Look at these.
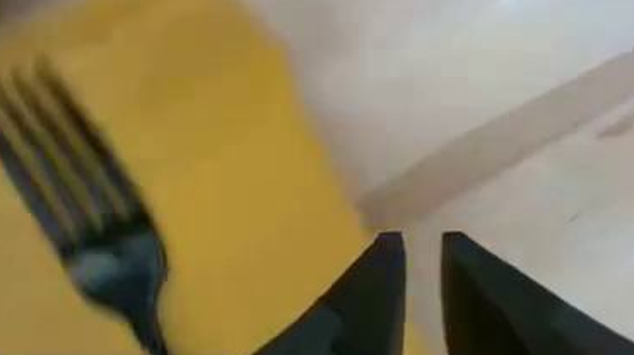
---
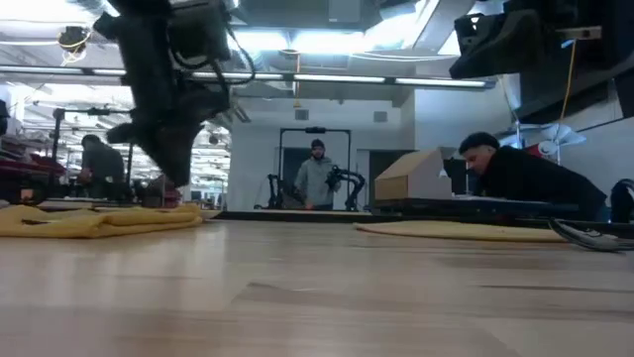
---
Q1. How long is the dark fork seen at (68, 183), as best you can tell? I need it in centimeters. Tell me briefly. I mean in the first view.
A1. 8 centimetres.

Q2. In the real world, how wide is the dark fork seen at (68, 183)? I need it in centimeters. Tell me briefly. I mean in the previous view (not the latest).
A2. Somewhere near 3 centimetres.

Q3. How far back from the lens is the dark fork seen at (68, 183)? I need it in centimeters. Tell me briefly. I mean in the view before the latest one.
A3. Depth: 15 centimetres.

